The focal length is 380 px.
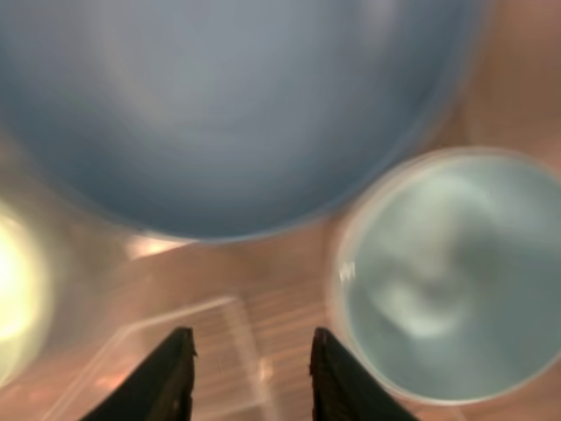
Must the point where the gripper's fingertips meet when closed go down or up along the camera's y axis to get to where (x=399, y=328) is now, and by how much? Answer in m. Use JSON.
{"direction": "down", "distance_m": 0.037}

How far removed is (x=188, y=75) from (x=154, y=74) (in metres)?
0.02

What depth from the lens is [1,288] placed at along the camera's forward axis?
0.22 metres

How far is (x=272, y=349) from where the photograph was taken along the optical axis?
0.799ft

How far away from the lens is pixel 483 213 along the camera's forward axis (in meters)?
0.23

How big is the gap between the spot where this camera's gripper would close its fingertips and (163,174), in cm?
14.1

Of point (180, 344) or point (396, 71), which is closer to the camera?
point (180, 344)

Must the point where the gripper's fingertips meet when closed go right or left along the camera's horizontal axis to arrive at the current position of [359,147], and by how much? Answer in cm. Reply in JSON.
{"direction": "right", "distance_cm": 5.1}

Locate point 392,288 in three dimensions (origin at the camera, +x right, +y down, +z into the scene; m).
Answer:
(0.068, 0.048, 0.239)

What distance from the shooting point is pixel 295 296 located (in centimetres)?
23.8

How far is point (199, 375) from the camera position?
242 mm

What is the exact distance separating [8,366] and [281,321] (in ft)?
0.58

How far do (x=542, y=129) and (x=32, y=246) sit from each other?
31.2 cm

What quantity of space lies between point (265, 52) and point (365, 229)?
118 mm

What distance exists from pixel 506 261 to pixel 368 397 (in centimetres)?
20.4

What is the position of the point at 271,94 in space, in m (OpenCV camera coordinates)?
(-0.005, -0.065, 0.214)

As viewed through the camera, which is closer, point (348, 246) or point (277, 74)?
point (277, 74)

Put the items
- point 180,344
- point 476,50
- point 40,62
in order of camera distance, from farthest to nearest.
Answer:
point 476,50 → point 40,62 → point 180,344

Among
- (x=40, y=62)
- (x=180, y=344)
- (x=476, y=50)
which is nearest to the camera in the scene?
(x=180, y=344)

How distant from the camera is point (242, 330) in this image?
0.24 metres

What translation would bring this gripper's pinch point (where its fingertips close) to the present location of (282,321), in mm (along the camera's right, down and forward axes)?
(8, 36, 145)

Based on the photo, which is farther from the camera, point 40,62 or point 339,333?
point 339,333

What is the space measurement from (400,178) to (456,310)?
0.09 m

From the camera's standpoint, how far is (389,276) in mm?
239

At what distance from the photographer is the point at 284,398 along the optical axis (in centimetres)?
25.1

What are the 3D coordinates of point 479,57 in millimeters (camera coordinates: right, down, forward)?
(113, -87, 222)

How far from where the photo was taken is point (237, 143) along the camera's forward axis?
216 millimetres
